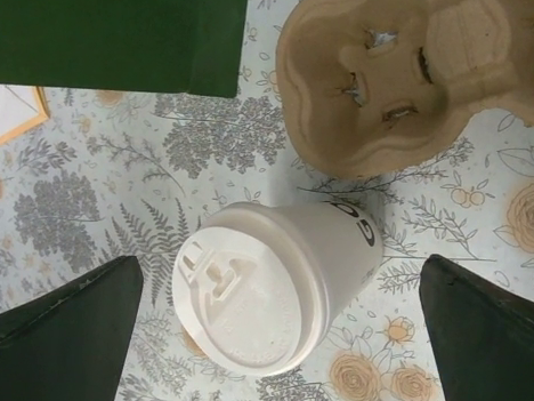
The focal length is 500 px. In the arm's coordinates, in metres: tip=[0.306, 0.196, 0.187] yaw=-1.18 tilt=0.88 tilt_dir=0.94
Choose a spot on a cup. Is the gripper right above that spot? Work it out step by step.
Cup: pixel (274, 267)
Where the gripper would land: (444, 195)
Gap right in the image ≈ -0.042 m
Gap up in the image ≈ -0.021 m
Image right, in the arm's axes = (cos(yaw), sin(yaw)) = (cos(-1.18), sin(-1.18)) = (0.381, -0.925)
Image up, in the arm's axes = (-sin(yaw), cos(yaw)) = (0.925, 0.381)
Move = gap right × image right + gap up × image up = -0.042 × (0.381, -0.925) + (-0.021) × (0.925, 0.381) = (-0.035, 0.031) m
Goal = tip + move = (0.306, 0.196) + (-0.035, 0.031) = (0.271, 0.227) m
Distance to move = √((-0.035)² + 0.031²) = 0.047 m
Lined up (within 0.02 m)? 0.047 ≥ 0.02, so no
